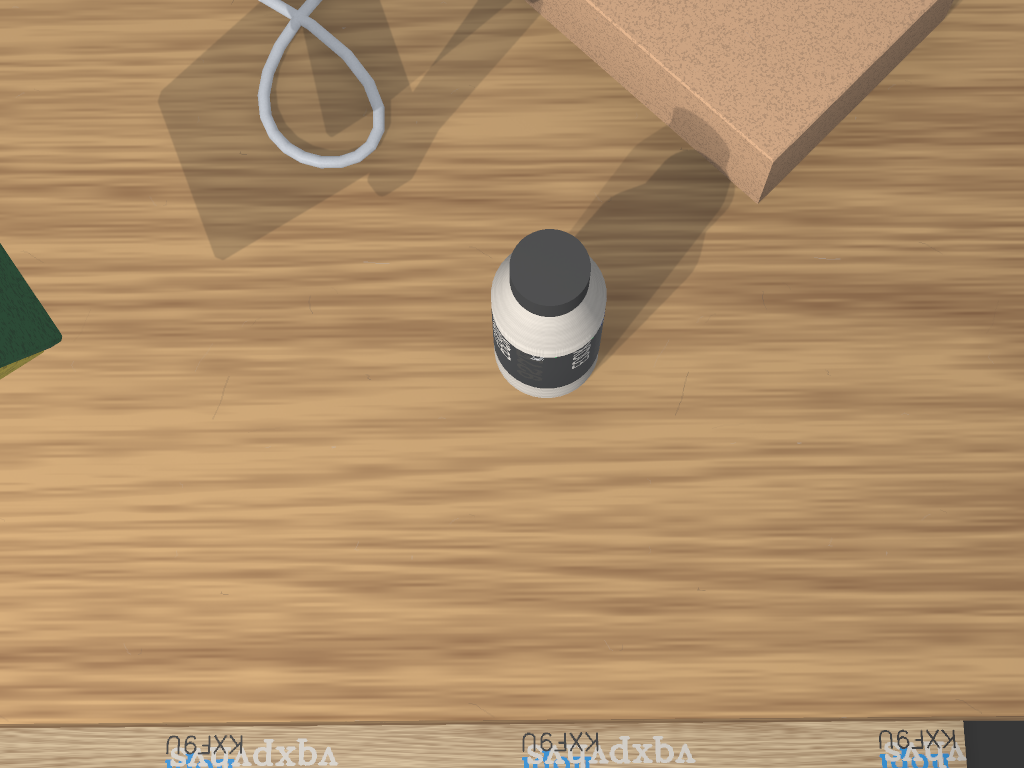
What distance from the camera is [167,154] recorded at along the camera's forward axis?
70.4cm

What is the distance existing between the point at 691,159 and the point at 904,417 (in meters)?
0.15

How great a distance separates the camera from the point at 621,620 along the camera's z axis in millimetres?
647

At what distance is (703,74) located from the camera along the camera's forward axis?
66.2 centimetres

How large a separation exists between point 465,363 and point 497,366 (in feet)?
0.04

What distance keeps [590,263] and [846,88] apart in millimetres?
156

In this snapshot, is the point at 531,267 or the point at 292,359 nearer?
the point at 531,267

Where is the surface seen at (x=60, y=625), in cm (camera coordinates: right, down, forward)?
(-18.4, 9.9, 64.8)

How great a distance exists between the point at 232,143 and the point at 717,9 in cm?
22.0

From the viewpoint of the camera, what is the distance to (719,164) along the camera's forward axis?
69.4 centimetres

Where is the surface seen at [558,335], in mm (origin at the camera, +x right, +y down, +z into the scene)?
(18, -18, 600)

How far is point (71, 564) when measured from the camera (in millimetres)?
655

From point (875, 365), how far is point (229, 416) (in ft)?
0.90

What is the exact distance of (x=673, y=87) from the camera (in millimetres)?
670

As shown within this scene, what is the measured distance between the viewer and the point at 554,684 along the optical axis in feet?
2.10

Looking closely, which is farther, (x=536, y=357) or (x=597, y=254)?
(x=597, y=254)

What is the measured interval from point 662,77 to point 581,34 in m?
0.05

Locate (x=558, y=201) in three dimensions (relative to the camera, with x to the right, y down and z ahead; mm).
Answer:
(20, -80, 697)

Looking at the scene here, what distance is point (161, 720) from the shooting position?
2.095ft

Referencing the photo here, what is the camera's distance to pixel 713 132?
67.4 centimetres
